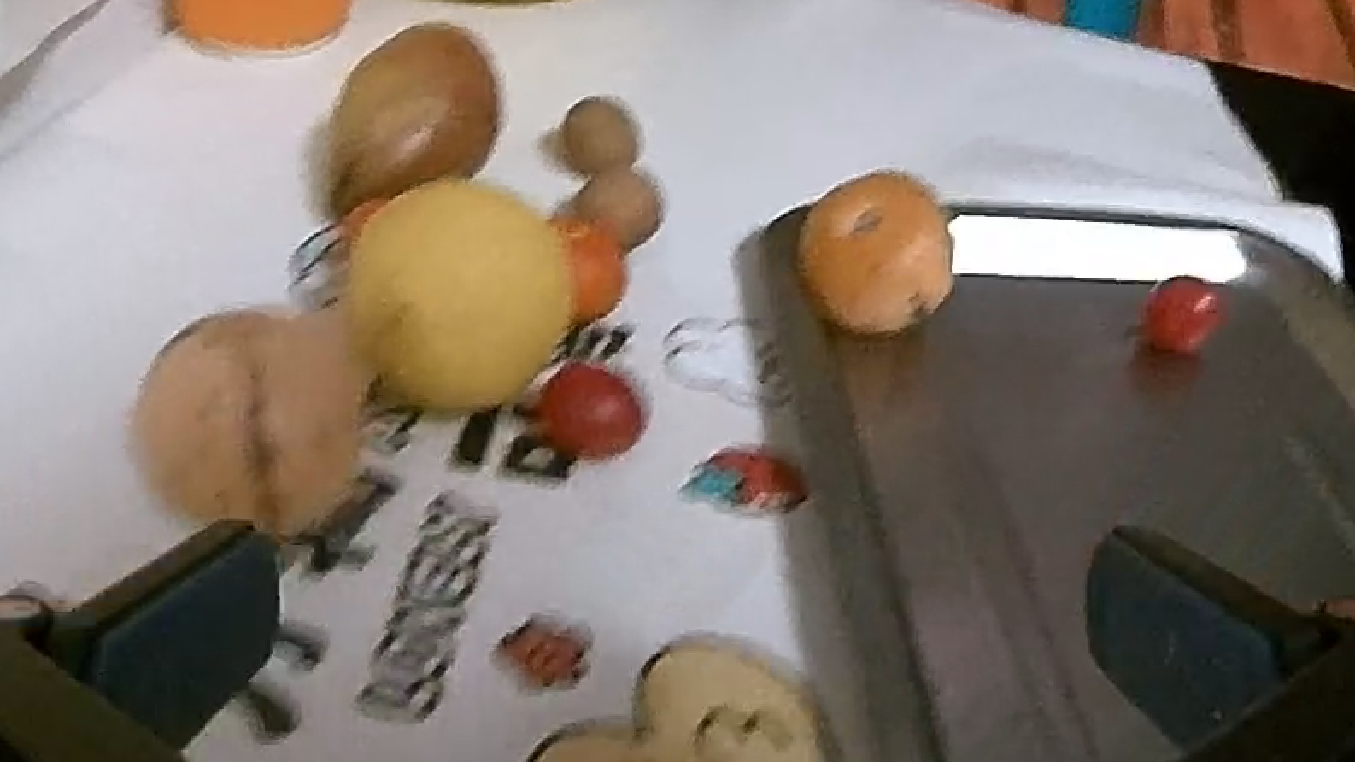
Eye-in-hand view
- If you were moving the metal tray near (978, 448) instead, would you move it left or right, as the camera sees it, to put it dead centre?
= left
- Seen from the camera, is the motion right or left when the hand shifts sideways from where the tan round fruit near (457, 279) is to where the brown oval fruit near (874, 255) is?
= right
- Scanning upward from the bottom edge of the image, which of the brown oval fruit near (874, 255) or the small red fruit near (588, 410) do you hit last?
= the brown oval fruit
- To shift the view from the small red fruit near (588, 410) toward the brown oval fruit near (874, 255), should the camera pan left or right?
= right
